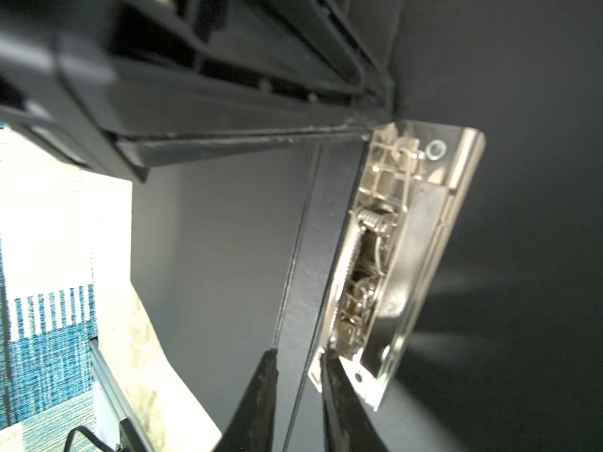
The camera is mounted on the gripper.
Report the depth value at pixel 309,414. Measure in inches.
Looks like 5.1 in.
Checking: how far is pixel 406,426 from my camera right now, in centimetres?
I'd say 9.9 cm.
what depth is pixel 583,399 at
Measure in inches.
2.7 in from the camera.
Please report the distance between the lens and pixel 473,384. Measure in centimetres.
The depth is 8.4 cm.
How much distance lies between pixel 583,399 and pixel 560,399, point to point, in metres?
I get 0.005 m.
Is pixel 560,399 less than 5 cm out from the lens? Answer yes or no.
no
